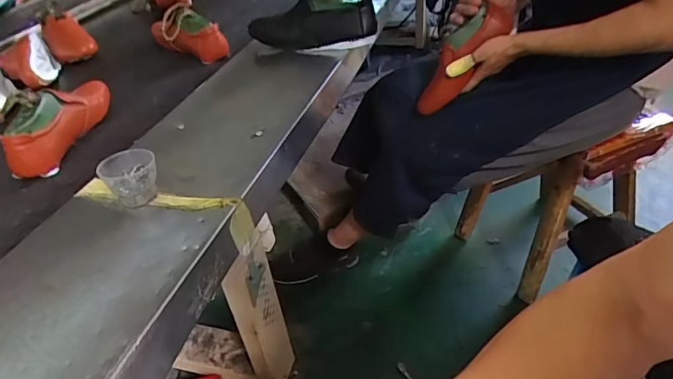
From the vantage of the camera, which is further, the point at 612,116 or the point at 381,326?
the point at 381,326

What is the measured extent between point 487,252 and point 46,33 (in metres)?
1.362

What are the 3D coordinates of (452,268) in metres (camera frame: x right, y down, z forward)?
(0.347, 0.238, 1.409)

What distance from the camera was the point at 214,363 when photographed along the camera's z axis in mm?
1075

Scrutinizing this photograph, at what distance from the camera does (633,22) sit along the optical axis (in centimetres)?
78.5

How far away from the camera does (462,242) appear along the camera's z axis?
146.6 centimetres

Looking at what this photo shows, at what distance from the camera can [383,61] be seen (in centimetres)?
252.8

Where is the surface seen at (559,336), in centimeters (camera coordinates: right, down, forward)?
(17.4, 11.5, 36.5)

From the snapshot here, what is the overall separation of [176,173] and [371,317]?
77.5 centimetres

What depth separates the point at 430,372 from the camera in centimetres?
109.5

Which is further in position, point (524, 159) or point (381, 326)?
point (381, 326)

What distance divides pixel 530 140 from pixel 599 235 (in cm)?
35.0

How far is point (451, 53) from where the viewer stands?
97.0 centimetres

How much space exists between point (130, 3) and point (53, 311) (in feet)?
4.263

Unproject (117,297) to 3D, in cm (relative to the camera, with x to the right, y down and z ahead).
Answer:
(-21.1, 10.4, 45.2)

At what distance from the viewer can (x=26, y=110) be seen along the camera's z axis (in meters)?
0.716

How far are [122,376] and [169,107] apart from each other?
2.087ft

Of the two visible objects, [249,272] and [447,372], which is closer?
[249,272]

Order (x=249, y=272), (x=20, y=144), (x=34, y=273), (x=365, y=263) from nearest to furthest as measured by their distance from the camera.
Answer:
(x=34, y=273)
(x=20, y=144)
(x=249, y=272)
(x=365, y=263)

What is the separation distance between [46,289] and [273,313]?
539mm

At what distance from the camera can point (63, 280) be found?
0.478m

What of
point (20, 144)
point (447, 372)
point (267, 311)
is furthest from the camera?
point (447, 372)

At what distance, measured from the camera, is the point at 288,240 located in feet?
4.818
